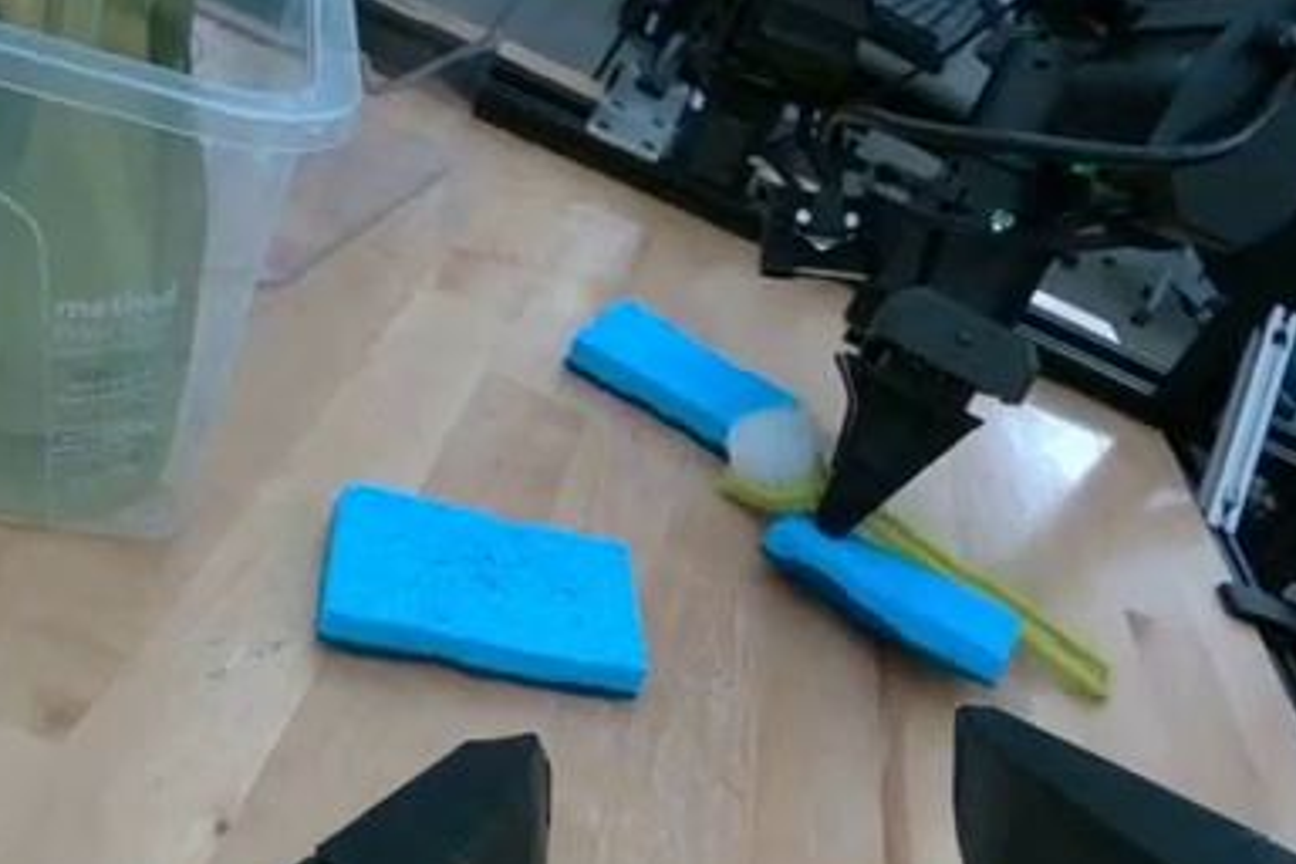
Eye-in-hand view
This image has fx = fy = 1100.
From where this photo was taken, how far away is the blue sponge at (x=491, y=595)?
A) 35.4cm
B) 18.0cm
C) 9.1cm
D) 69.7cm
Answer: A
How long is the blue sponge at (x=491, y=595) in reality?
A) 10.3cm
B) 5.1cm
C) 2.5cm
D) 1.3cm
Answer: A
